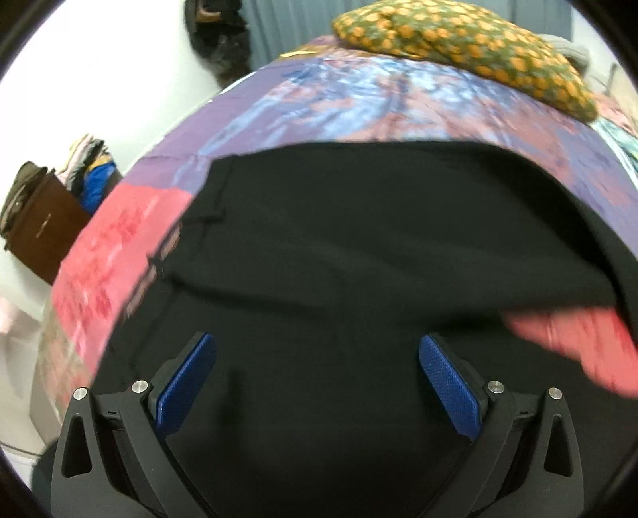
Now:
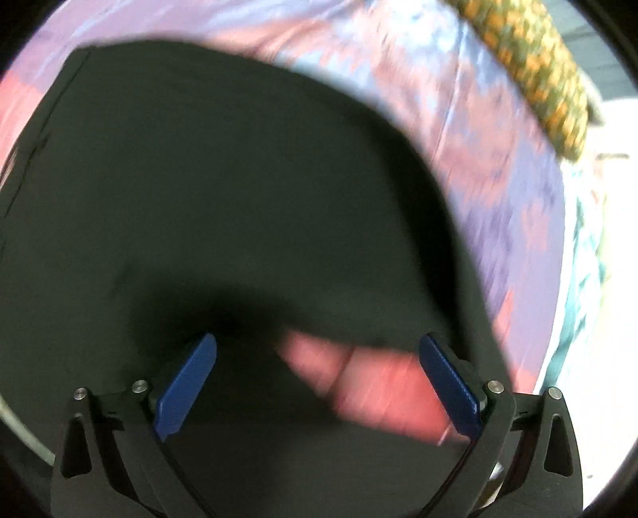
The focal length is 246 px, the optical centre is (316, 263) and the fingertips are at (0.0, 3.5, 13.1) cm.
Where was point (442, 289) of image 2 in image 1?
[589, 250]
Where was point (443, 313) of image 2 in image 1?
[598, 268]
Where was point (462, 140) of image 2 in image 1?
[526, 151]
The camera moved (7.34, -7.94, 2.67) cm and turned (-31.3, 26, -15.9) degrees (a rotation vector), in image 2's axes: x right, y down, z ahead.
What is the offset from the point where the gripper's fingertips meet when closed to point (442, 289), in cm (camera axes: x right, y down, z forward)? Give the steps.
In image 1: (589, 250)
Lens distortion: too large to triangulate
Depth by eye ≈ 19.6 cm
Right of the camera ≈ 11.1 cm
Down from the camera ≈ 2.4 cm
From the fingertips = (right, down, depth) - fingertips = (11.1, 2.4, 19.6) - (0.0, 3.5, 13.1) = (11.1, -1.1, 6.5) cm
Between the fingers? no
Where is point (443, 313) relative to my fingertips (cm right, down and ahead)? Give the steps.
In image 1: (598, 268)
Lens distortion: too large to triangulate
Depth by eye ≈ 19.9 cm
Right of the camera ≈ 11.6 cm
Down from the camera ≈ 4.6 cm
From the fingertips = (right, down, depth) - fingertips = (11.6, 4.6, 19.9) - (0.0, 3.5, 13.1) = (11.6, 1.1, 6.8) cm
Between the fingers? no
